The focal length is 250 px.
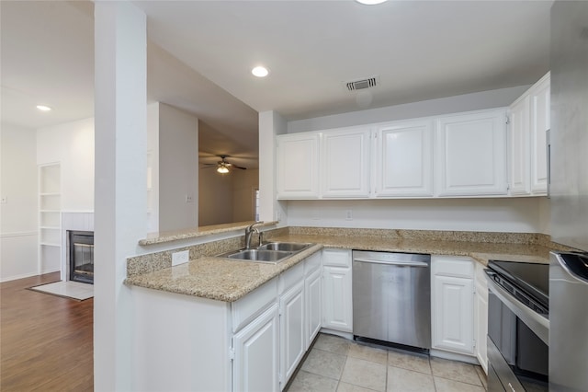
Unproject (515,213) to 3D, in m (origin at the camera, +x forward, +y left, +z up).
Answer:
(2.47, -2.16, -0.17)

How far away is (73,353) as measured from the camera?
225cm

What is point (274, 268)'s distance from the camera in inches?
64.0

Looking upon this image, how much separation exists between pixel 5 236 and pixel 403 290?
617 centimetres

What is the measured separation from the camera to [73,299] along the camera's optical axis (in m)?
3.52

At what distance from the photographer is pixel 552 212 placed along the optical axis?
31.2 inches

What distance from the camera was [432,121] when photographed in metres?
2.46

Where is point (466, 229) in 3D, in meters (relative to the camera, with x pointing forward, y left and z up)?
(2.63, -1.79, -0.35)

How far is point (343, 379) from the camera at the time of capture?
1933 mm

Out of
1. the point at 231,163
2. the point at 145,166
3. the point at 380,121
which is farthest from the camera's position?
the point at 231,163

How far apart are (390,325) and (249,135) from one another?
154 inches

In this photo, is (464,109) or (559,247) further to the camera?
(464,109)

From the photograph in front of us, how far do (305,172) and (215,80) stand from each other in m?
1.32

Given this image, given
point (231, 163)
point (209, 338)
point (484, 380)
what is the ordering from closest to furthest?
point (209, 338), point (484, 380), point (231, 163)

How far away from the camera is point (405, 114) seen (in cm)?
289

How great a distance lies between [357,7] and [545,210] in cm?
237

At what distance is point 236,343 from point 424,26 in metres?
2.14

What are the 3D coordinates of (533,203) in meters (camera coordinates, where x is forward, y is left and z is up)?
(2.41, -2.27, -0.07)

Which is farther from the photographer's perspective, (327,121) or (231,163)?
(231,163)

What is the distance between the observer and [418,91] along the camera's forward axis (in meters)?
2.57

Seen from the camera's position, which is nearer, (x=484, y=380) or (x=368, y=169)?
(x=484, y=380)

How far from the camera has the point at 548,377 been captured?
880 millimetres

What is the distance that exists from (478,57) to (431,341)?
92.3 inches
